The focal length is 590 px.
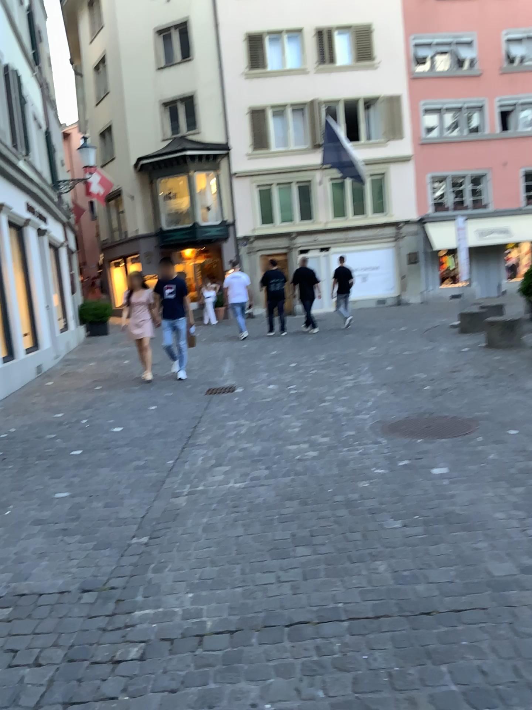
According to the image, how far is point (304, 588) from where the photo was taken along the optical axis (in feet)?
7.84

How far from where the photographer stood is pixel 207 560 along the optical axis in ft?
8.99

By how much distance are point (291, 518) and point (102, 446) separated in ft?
7.57

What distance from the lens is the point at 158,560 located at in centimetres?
280

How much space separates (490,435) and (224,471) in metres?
1.90

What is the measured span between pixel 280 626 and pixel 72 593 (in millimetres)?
991

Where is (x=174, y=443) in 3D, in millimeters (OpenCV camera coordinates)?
(-736, 787, 4836)

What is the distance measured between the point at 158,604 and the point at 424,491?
1.60m

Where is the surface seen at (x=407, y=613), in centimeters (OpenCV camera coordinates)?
(51, 96, 214)

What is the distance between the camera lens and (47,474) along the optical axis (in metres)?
4.27

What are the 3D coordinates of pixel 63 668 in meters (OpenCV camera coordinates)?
(-0.70, 1.12, 2.08)

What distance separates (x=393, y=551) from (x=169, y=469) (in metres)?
2.03

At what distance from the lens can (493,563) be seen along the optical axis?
245 cm

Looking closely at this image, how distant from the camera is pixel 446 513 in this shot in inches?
117

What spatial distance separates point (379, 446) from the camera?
4.22 m

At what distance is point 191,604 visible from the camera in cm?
238

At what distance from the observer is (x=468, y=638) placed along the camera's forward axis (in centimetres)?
197
